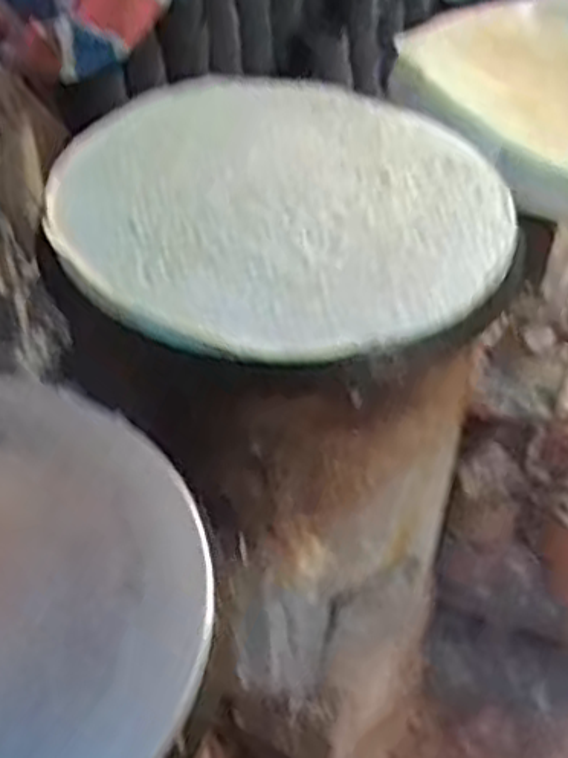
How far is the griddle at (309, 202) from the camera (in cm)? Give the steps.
Endpoints: (45, 202), (517, 241)
Physical size ≈ 37.2 cm
Apparent size = √((517 − 45)² + (241 − 202)²) = 474 px
Focal length ≈ 1000 px
Distance from the camera = focal length × physical size / apparent size = 1000 × 37.2 / 474 = 78.5 cm
